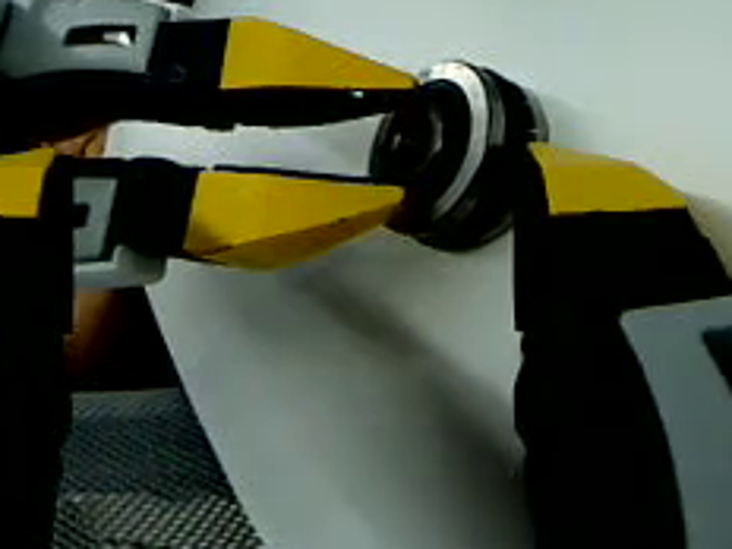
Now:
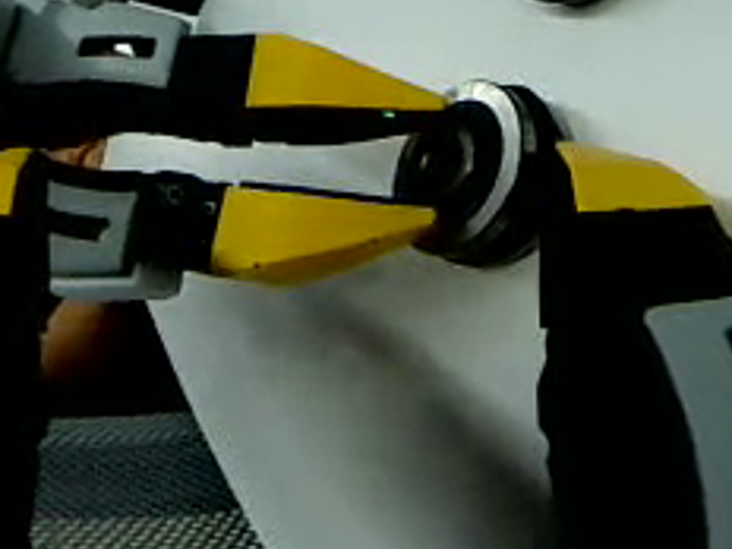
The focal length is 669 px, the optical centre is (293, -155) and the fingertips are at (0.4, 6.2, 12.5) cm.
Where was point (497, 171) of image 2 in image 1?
[466, 150]
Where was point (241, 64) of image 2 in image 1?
[216, 47]
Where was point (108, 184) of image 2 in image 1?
[96, 171]
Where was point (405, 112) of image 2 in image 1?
[373, 91]
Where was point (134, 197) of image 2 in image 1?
[114, 182]
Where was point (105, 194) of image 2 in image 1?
[93, 180]
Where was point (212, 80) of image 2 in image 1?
[189, 63]
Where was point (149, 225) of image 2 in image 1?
[128, 209]
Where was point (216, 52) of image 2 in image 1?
[192, 36]
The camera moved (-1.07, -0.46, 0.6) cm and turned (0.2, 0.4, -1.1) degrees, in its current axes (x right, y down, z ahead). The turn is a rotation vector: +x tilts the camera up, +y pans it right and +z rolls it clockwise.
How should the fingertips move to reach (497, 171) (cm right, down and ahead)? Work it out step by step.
Match in image 1: (466, 150)
Lens distortion: too large to triangulate
Depth by eye ≈ 11.9 cm
Right of the camera ≈ 4.1 cm
Down from the camera ≈ 6.6 cm
Offset = (right, down, depth) − fingertips = (4.1, 6.6, 11.9) − (0.4, 6.2, 12.5) = (3.7, 0.4, -0.6) cm
Is that point where the fingertips would close? maybe
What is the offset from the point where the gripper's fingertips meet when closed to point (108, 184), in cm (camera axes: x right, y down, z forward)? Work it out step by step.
Match in image 1: (96, 171)
Lens distortion: too large to triangulate
Depth by eye ≈ 13.7 cm
Right of the camera ≈ -4.3 cm
Down from the camera ≈ 7.9 cm
Offset = (right, down, depth) − fingertips = (-4.3, 7.9, 13.7) − (0.4, 6.2, 12.5) = (-4.7, 1.7, 1.2) cm
Is that point where the fingertips would close? maybe
